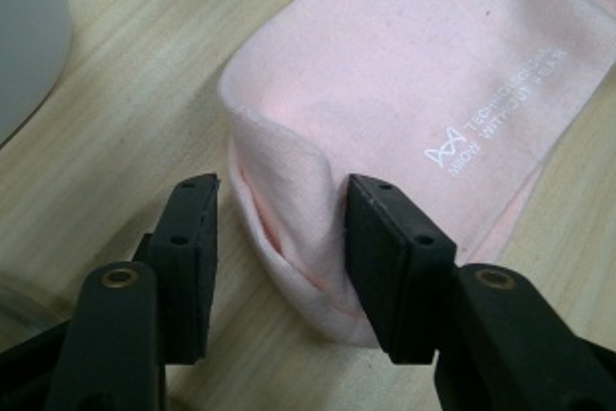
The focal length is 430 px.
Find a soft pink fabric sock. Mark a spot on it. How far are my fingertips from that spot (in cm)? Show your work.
Where the fingertips would meet: at (291, 219), depth ≈ 11.2 cm
Soft pink fabric sock: at (415, 80), depth ≈ 11.6 cm
Ahead = object depth - fingertip depth = 11.6 - 11.2 = 0.4 cm
Right of the fingertips ≈ 3.4 cm
Down from the fingertips ≈ -3.7 cm
Straight-line distance = sqrt(ahead^2 + right^2 + down^2) = sqrt(0.4^2 + 3.4^2 + (-3.7)^2) = 5.0 cm
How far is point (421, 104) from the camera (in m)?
0.115
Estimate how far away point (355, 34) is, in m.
0.116
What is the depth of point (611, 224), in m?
0.127
